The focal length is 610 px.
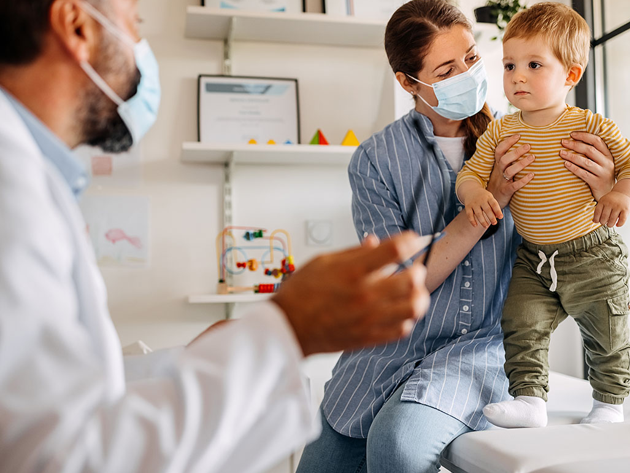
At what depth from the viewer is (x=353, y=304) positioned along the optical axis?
1.85 ft

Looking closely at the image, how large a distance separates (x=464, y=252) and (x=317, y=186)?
4.03 ft

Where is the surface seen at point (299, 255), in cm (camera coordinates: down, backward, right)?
(8, -248, -6)

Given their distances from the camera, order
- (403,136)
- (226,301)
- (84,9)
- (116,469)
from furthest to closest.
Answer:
(226,301)
(403,136)
(84,9)
(116,469)

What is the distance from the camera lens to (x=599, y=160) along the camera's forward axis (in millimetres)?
1293

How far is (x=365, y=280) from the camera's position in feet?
1.86

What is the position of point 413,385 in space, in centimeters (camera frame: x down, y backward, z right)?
(31, -125, 20)

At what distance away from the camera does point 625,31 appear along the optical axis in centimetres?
244

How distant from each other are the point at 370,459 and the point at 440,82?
0.90 m

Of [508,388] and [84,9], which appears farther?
[508,388]

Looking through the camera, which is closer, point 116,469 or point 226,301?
point 116,469

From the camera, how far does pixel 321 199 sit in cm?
251

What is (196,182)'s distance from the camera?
7.95ft

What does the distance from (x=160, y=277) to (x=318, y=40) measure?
115cm

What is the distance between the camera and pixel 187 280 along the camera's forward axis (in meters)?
2.39

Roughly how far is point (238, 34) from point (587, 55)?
140cm

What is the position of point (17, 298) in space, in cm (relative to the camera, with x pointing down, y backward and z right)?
(5, -50, -25)

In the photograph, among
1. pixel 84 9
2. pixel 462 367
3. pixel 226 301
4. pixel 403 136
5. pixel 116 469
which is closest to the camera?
pixel 116 469

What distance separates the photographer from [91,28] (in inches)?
29.3

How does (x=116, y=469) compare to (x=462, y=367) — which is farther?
(x=462, y=367)

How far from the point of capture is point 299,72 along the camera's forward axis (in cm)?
252

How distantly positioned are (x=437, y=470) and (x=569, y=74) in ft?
3.05

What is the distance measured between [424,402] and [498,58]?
190 cm
